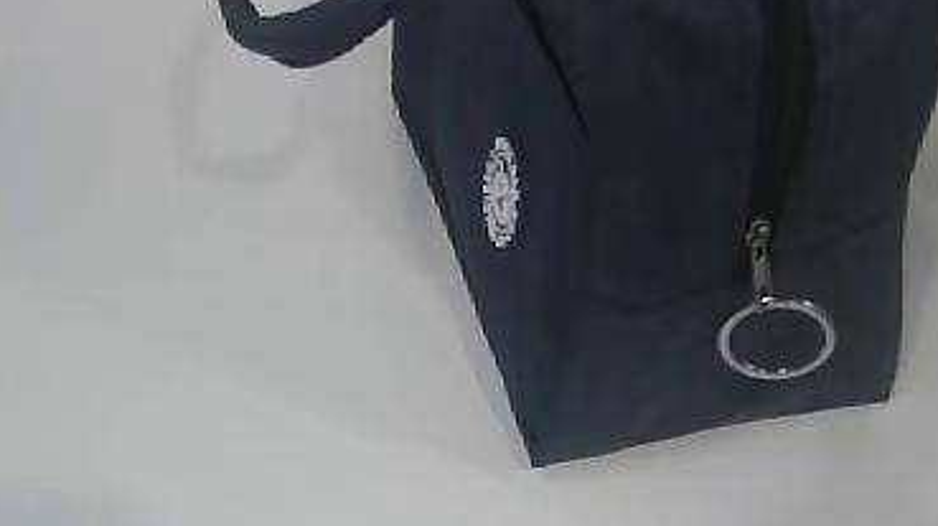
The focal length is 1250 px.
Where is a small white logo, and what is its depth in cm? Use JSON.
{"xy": [502, 179], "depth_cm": 40.9}
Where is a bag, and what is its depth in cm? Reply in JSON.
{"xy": [667, 67], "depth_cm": 30.5}
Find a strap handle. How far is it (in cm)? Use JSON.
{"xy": [316, 34], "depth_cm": 36.8}
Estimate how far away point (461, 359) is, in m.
0.468
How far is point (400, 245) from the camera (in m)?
0.508
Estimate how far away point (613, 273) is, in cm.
34.4
